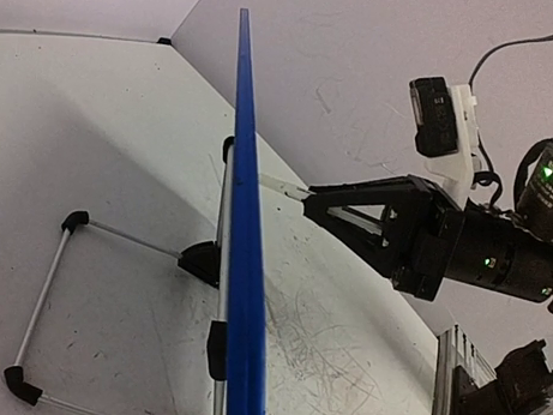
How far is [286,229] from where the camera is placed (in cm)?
51.9

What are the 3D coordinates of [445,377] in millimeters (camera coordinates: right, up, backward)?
(257, -249, -541)

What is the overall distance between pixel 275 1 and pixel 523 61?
416 millimetres

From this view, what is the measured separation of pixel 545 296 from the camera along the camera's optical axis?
26.7cm

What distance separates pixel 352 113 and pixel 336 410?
454 mm

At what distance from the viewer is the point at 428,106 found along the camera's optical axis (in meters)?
0.257

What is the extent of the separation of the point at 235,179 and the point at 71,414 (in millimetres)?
188

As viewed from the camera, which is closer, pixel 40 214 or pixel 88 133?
pixel 40 214

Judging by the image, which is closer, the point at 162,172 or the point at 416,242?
the point at 416,242

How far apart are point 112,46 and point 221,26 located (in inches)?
8.85

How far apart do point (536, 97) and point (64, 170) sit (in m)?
0.632

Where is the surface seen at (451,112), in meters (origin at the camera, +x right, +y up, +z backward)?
(0.118, 0.065, -0.254)

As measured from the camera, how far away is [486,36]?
21.10 inches

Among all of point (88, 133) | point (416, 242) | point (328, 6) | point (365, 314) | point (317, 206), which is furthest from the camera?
point (328, 6)

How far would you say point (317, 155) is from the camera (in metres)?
0.676

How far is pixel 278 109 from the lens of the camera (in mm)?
684

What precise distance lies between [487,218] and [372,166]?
38.4cm

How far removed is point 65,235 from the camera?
0.275m

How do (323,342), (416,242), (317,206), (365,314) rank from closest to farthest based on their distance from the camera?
(416,242), (317,206), (323,342), (365,314)

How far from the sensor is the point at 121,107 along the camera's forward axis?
449 millimetres

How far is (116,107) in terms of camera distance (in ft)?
1.449

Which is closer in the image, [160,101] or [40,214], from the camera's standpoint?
[40,214]

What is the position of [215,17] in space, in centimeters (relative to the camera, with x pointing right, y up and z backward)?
(-10.6, 34.8, -68.7)
